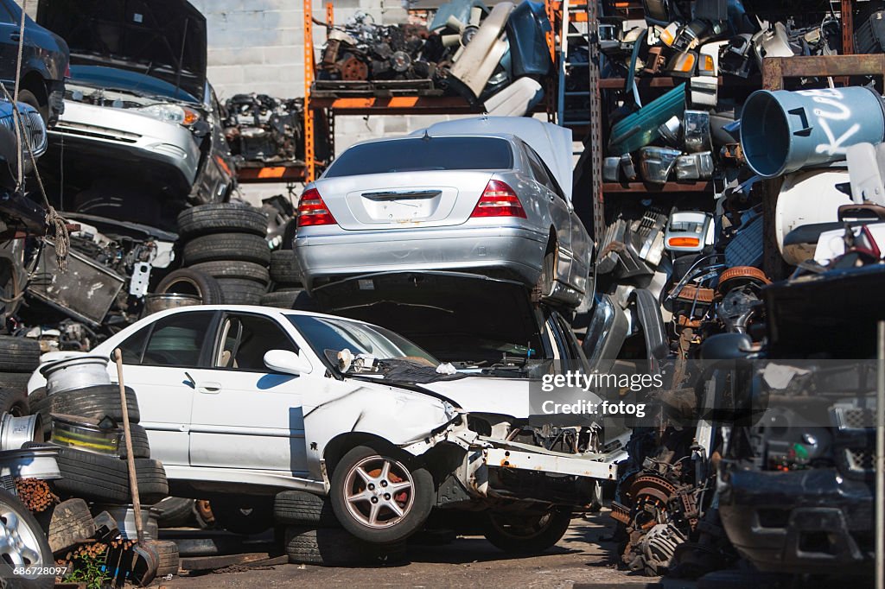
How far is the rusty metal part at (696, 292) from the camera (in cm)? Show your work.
Edges: (679, 291), (714, 297)
True span ≈ 31.3 cm
Apparent span = sqrt((714 - 679)^2 + (297 - 291)^2) = 36 px
Focal length ≈ 2110 px
Depth = focal length * true span / apparent span = 2110 * 31.3 / 36 = 1834.5 cm
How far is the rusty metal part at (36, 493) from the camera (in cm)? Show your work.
Edges: (17, 495), (56, 495)
True span ≈ 19.7 cm
Apparent span = 56 - 17 = 39 px
Depth = focal length * true span / apparent span = 2110 * 19.7 / 39 = 1065.8 cm
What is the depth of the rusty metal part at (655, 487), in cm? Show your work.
Edges: (628, 487), (675, 489)
True span ≈ 28.7 cm
Apparent span = sqrt((675 - 628)^2 + (489 - 487)^2) = 47 px
Depth = focal length * true span / apparent span = 2110 * 28.7 / 47 = 1288.4 cm
